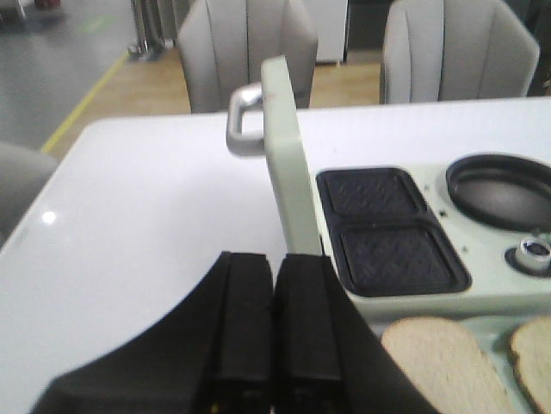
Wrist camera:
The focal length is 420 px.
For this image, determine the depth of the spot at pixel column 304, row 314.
8.8 centimetres
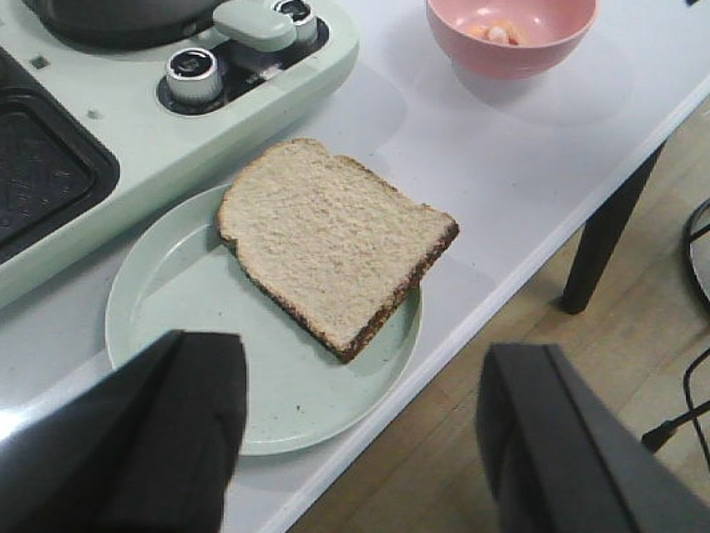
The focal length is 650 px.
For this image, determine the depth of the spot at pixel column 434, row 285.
42.6 centimetres
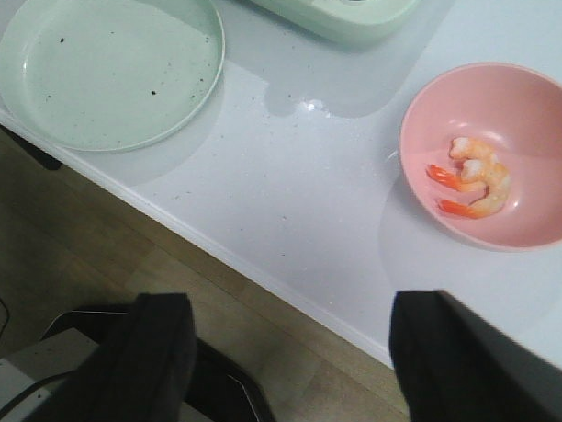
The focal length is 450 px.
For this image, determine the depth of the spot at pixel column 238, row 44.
39.3 centimetres
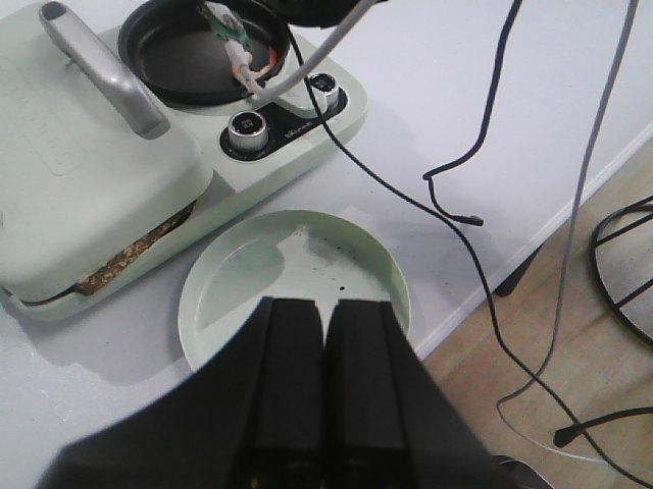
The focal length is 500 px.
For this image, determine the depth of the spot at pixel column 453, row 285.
44.3 centimetres
